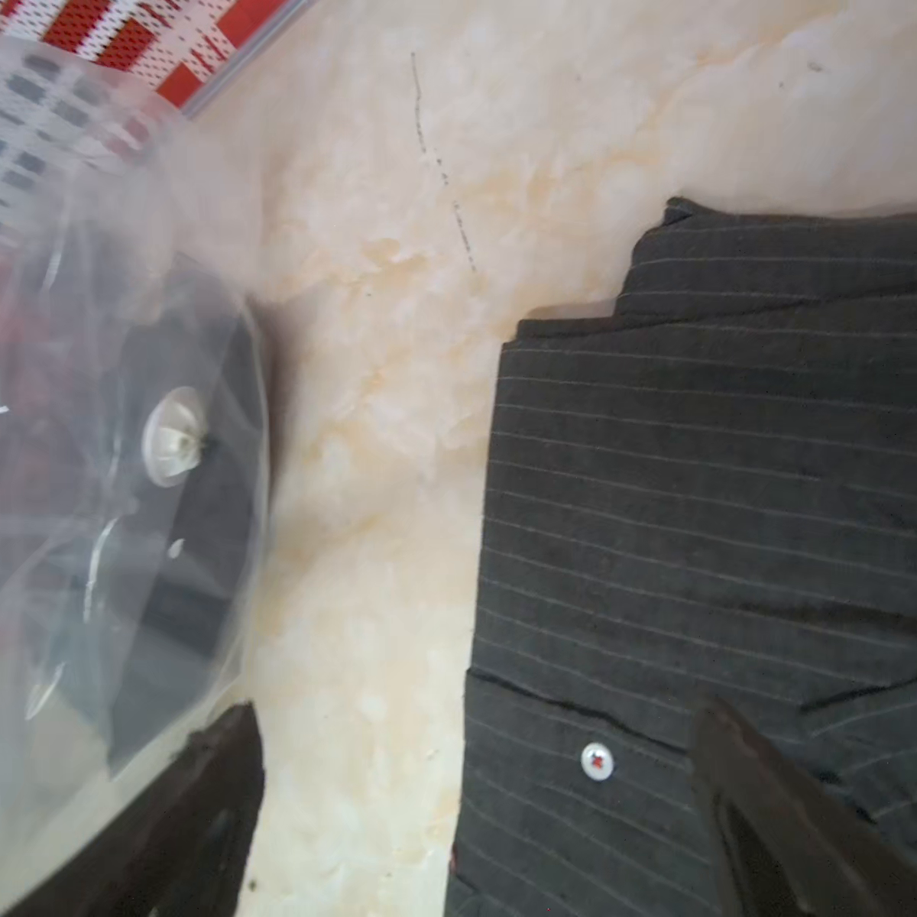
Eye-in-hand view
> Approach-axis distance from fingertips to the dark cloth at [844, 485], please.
0.077 m
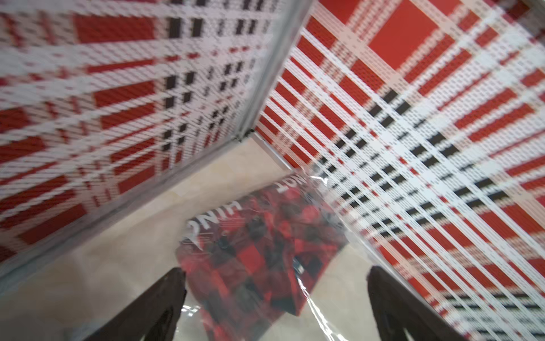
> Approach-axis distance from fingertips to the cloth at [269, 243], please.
0.217 m
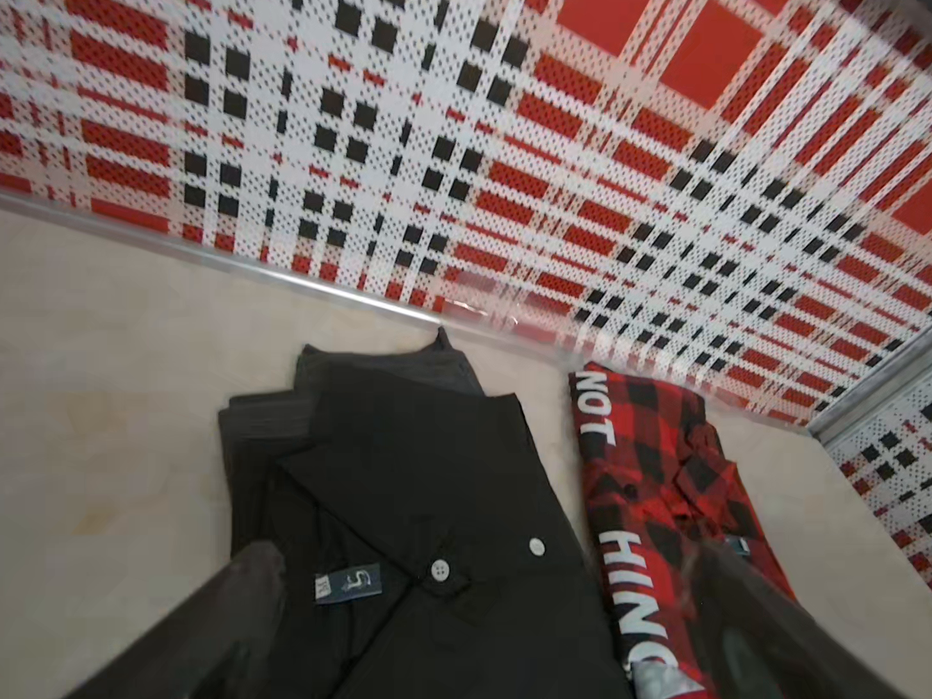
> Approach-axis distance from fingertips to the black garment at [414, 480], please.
0.175 m
